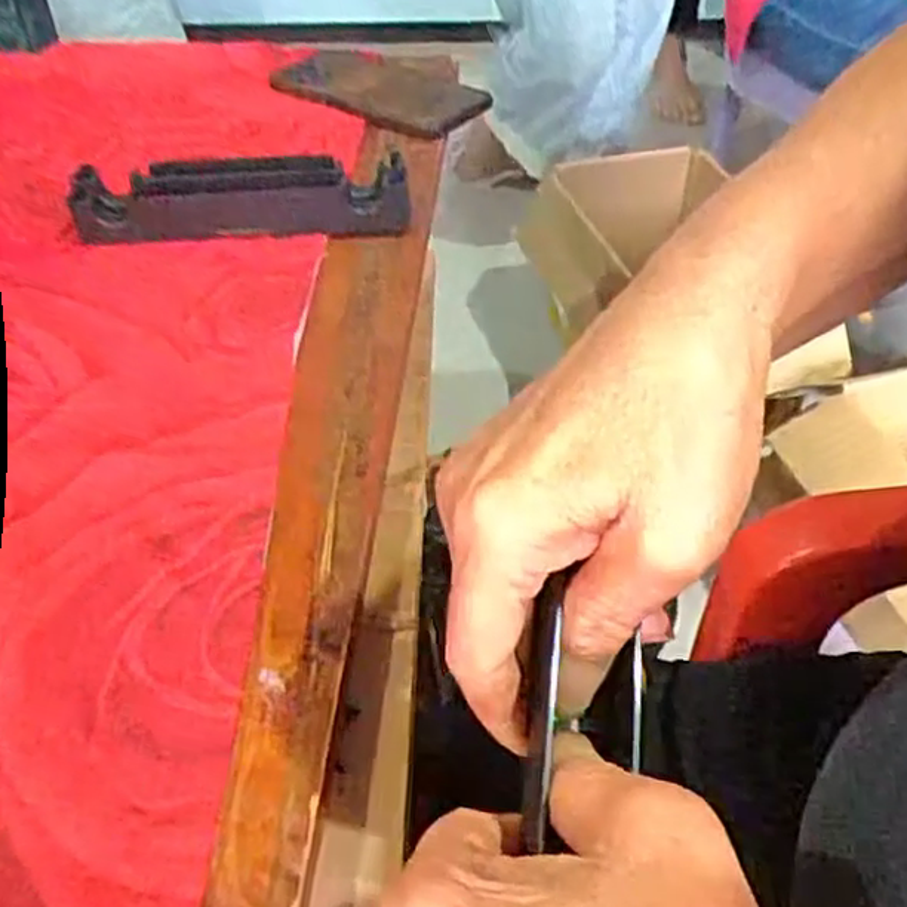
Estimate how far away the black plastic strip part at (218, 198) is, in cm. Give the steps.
Edges: (67, 204), (410, 193)
Real size ≈ 20.3 cm
Apparent size = √((410 - 67)² + (204 - 193)²) = 343 px
Focal length ≈ 950 px
Depth = focal length × real size / apparent size = 950 × 20.3 / 343 = 56.2 cm
